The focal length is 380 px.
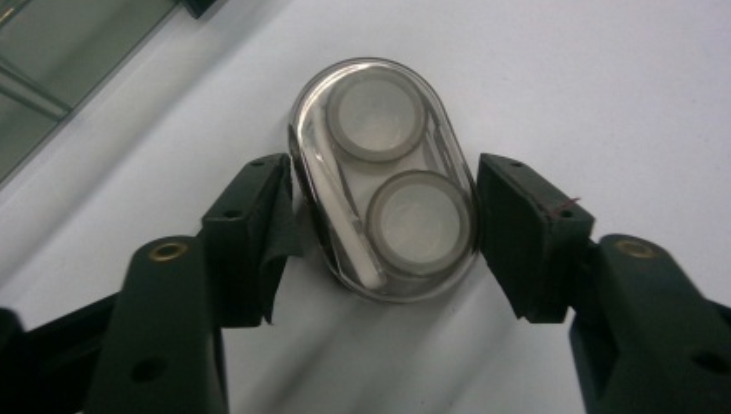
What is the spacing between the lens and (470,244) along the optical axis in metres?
0.086

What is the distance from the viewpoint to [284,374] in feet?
0.330

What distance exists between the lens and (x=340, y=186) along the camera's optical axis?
0.276ft

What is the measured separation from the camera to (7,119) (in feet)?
0.318

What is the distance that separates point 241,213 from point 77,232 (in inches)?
2.77

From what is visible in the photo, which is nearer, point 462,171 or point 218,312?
point 218,312

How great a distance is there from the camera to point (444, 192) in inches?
3.32

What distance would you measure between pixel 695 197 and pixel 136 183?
167mm

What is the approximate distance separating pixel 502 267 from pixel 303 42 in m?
0.089

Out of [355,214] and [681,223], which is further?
[681,223]

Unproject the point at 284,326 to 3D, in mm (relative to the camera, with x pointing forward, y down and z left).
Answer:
(103, 32, 22)

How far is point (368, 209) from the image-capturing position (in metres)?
0.083

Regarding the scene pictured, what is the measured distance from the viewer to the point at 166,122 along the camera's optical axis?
112 mm

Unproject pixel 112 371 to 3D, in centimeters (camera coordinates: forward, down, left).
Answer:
(4.3, 1.9, 2.9)

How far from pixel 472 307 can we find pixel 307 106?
2.73 inches

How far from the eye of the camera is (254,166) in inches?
3.51

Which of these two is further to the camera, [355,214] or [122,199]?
[122,199]
